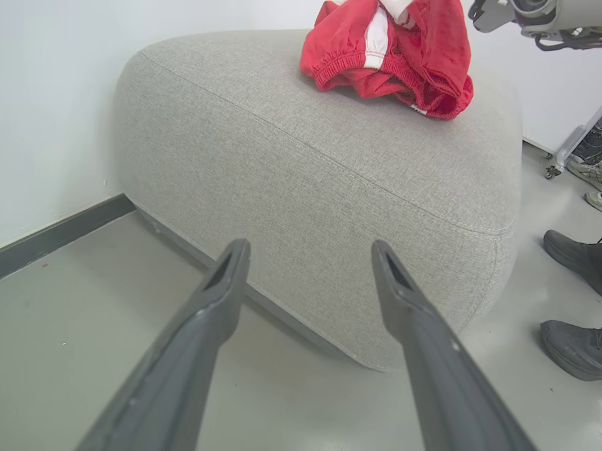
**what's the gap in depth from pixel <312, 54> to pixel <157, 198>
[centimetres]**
8.7

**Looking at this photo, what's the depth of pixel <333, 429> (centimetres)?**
41.9

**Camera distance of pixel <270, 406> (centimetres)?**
42.1

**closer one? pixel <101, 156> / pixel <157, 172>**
pixel <157, 172>

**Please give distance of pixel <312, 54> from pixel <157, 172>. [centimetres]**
24.6

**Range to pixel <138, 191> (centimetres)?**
45.5

